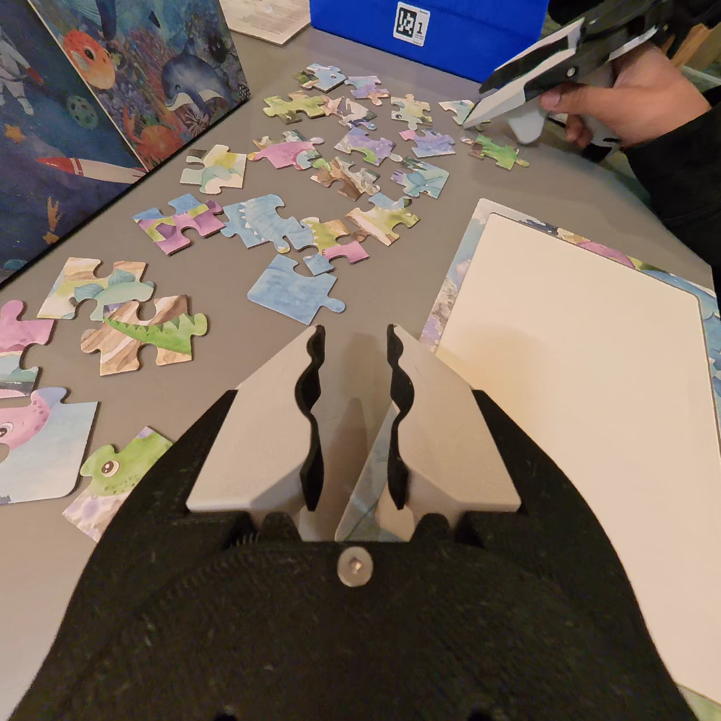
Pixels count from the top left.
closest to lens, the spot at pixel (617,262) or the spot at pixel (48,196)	the spot at pixel (48,196)
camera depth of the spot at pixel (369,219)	9.8in
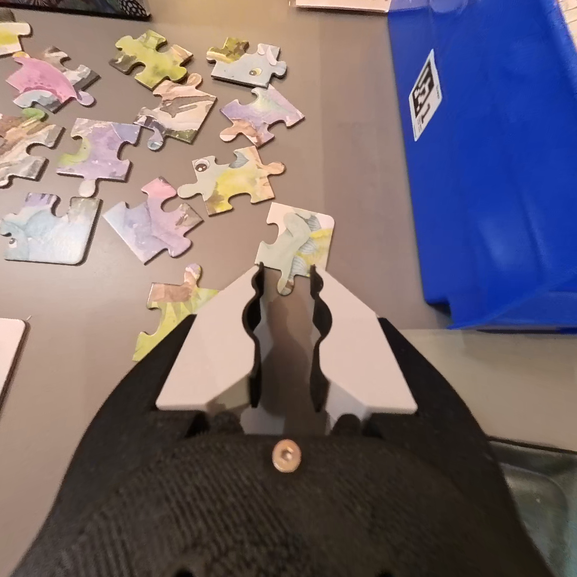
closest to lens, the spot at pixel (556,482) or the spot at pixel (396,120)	the spot at pixel (556,482)
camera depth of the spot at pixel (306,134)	7.2in
